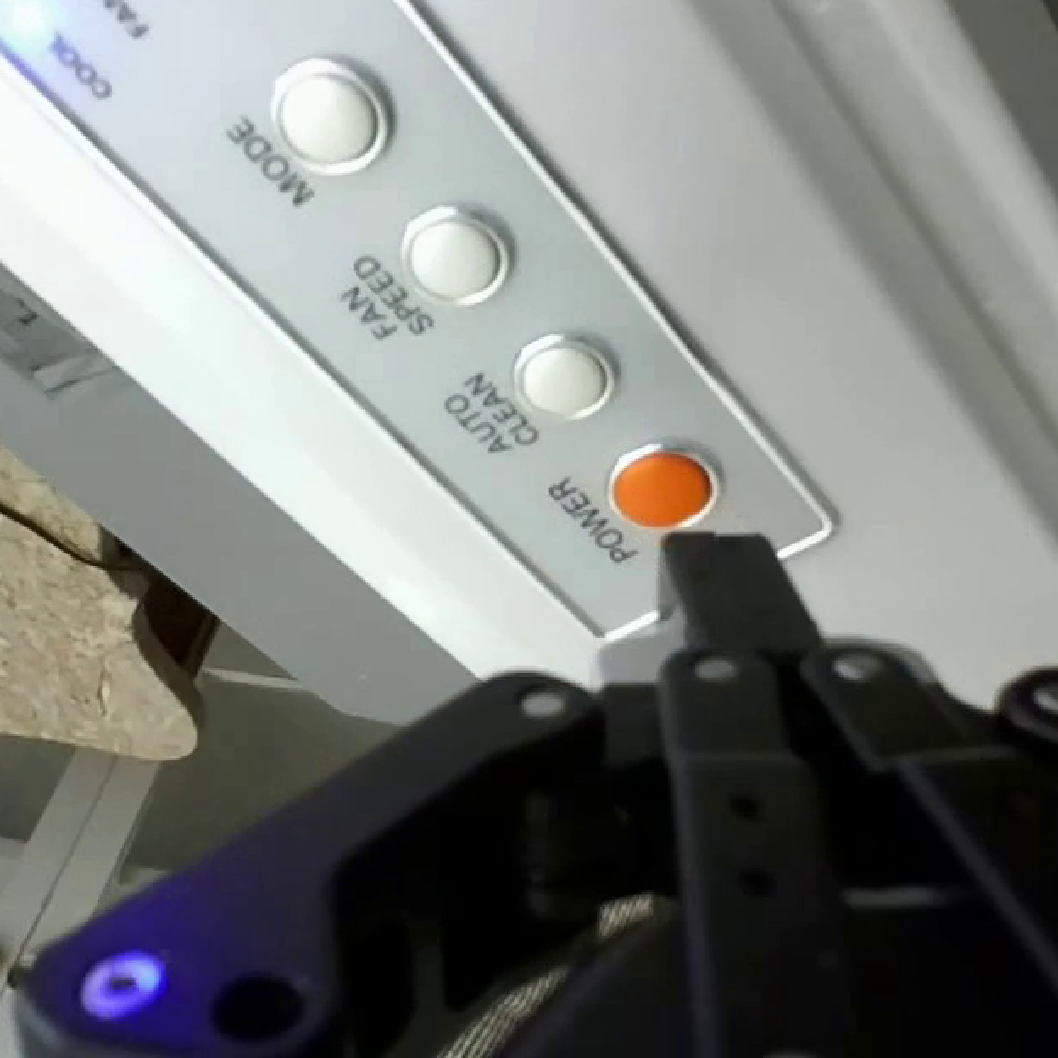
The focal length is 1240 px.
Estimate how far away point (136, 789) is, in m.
1.414
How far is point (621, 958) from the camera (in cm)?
9.0
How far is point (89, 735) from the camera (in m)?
0.879
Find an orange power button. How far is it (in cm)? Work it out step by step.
Pixel: (662, 489)
Endpoints: (611, 476), (715, 502)
Size in pixels = sqrt((715 - 611)^2 + (502 - 476)^2) = 107 px
Real size ≈ 1.7 cm
Distance from the camera = focal length * real size / size in pixels = 1240 * 1.7 / 107 = 19.7 cm
